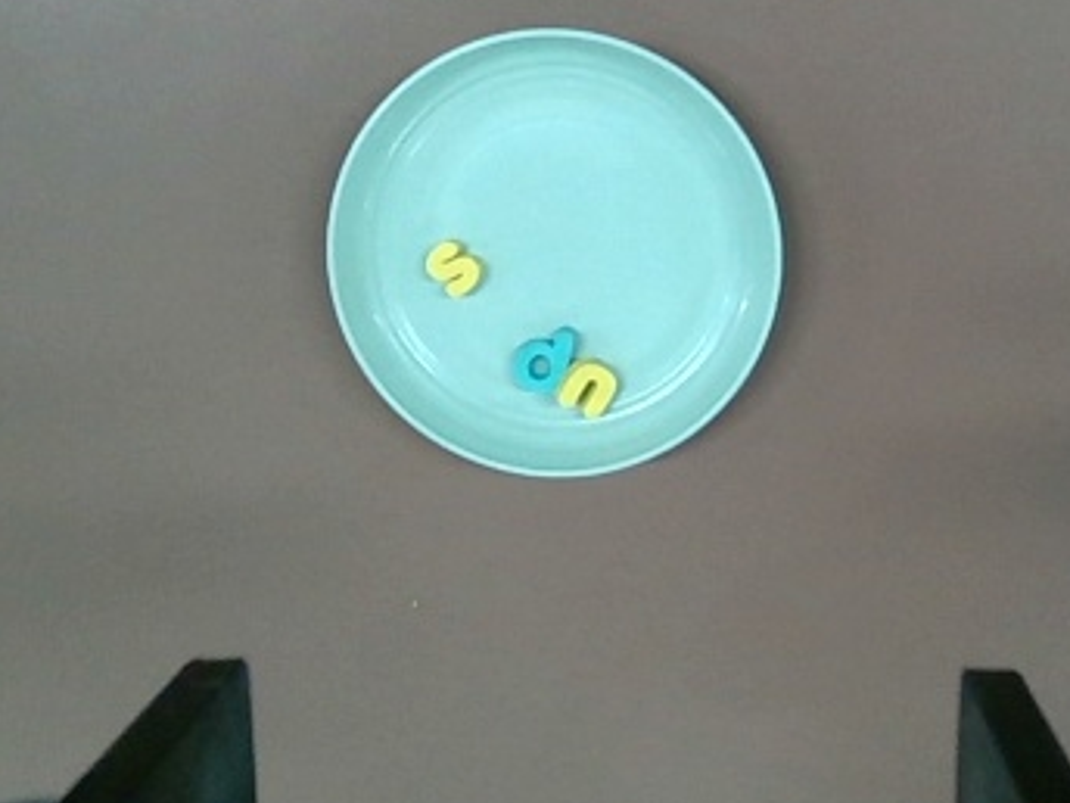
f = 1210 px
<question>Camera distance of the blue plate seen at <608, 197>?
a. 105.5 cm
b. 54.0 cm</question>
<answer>b.</answer>
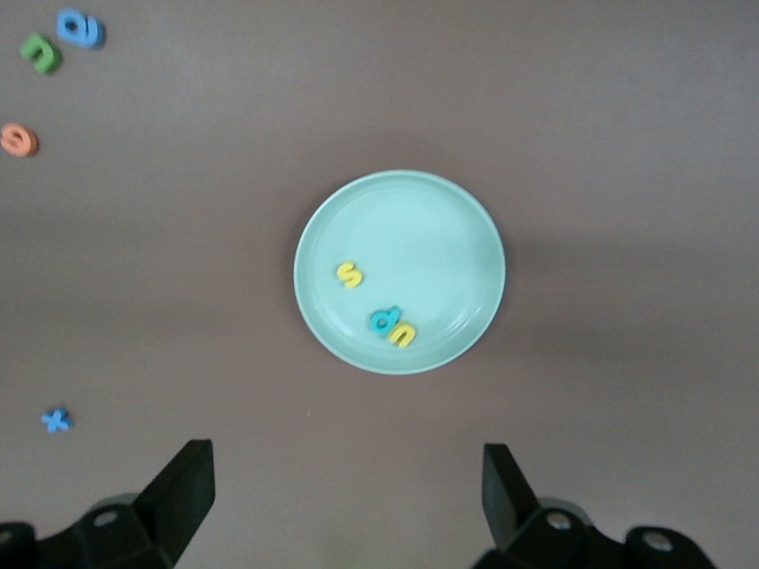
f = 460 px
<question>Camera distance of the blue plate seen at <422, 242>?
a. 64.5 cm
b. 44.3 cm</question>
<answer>b.</answer>
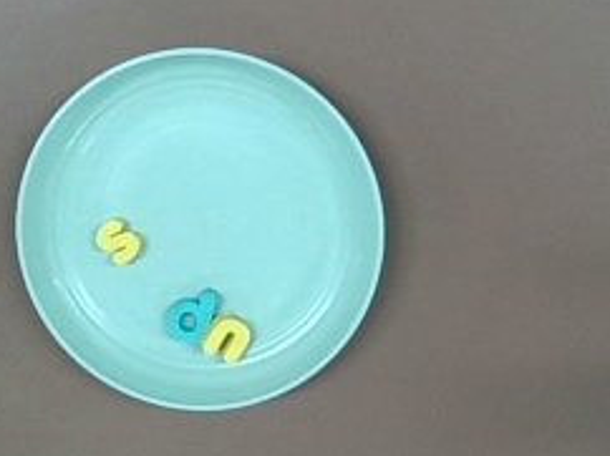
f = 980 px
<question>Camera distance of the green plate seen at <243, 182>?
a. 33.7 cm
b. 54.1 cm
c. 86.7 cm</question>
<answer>b.</answer>
